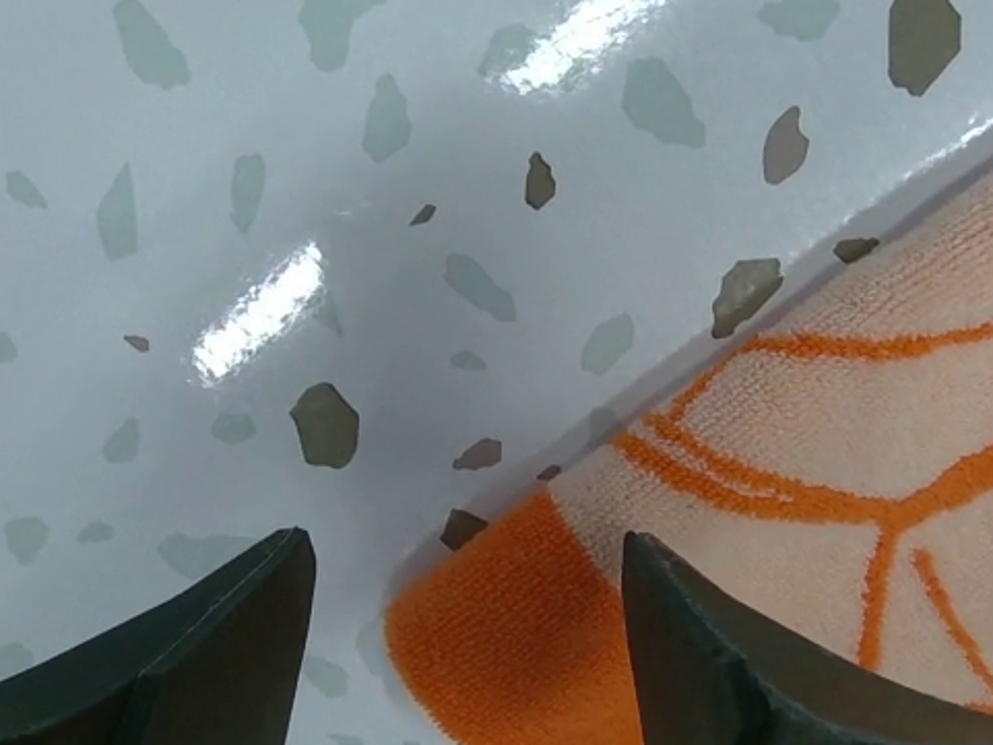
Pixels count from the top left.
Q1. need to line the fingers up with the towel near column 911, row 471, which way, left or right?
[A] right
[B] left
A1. [A] right

